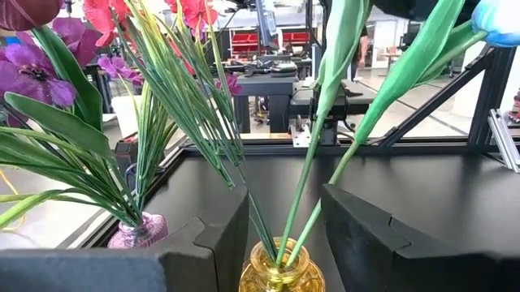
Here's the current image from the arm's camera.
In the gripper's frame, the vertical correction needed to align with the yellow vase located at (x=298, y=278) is 9.9 cm down.
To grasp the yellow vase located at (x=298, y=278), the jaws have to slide right.
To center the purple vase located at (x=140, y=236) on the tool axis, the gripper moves 13.9 cm to the left and 12.6 cm down.
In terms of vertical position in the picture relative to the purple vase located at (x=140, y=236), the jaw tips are further up.
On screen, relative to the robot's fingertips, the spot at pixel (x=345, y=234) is lower.
